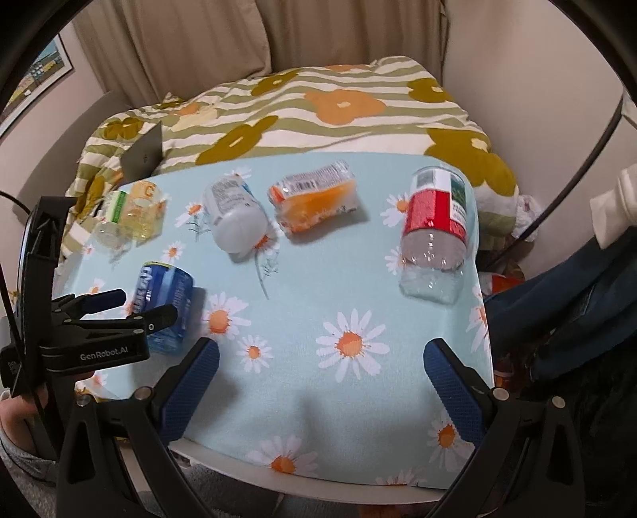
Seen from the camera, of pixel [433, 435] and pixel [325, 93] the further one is pixel [325, 93].
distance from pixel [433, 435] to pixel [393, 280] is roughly 15.5 cm
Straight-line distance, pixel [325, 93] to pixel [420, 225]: 87.8 cm.
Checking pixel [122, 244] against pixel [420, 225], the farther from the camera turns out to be pixel [122, 244].
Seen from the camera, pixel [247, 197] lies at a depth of 24.3 cm.
